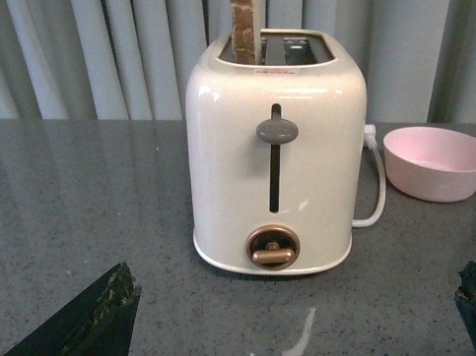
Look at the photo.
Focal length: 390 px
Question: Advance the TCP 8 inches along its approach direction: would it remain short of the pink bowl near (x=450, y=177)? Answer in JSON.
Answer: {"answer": true}

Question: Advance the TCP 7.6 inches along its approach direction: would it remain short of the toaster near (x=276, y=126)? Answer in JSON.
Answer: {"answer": false}

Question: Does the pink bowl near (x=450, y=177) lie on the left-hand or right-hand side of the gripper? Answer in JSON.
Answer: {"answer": "right"}

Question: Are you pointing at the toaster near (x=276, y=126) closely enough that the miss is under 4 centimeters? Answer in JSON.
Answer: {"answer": true}

